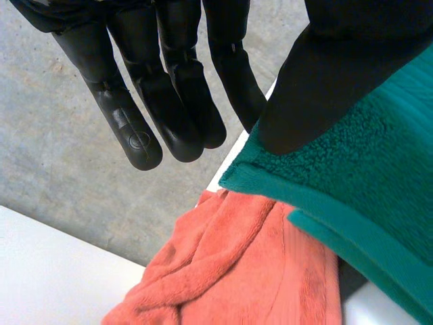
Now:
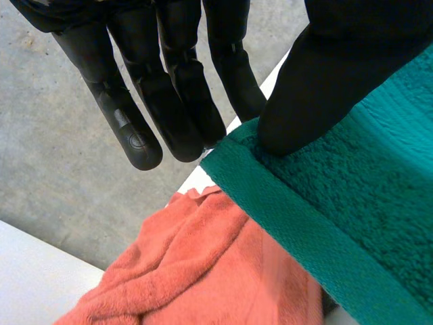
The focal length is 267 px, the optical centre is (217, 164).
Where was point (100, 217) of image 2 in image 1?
[138, 218]
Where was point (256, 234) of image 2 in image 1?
[277, 226]
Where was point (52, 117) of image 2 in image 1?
[86, 132]
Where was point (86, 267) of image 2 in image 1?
[131, 265]
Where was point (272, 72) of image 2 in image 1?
hidden
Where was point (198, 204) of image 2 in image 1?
[222, 201]
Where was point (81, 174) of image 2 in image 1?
[117, 181]
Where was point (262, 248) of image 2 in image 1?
[284, 239]
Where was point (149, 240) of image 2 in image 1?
[182, 238]
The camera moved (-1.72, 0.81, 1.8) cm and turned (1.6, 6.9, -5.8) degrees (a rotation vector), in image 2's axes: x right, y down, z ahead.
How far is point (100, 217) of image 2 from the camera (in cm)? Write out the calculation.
In image 1: (138, 218)
Lens distortion: small
Without the rotation = (138, 218) rotated by (-1.6, -6.9, 5.8) degrees = (95, 218)
Disparity in x = 95 − 100 = -5 px, too small to triangulate
Depth ≈ 59.7 cm
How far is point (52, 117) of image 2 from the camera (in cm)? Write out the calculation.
In image 1: (86, 132)
Lens distortion: small
Without the rotation = (86, 132) rotated by (-1.6, -6.9, 5.8) degrees = (48, 122)
Disparity in y = 122 − 117 = 5 px, too small to triangulate
Depth ≈ 52.5 cm
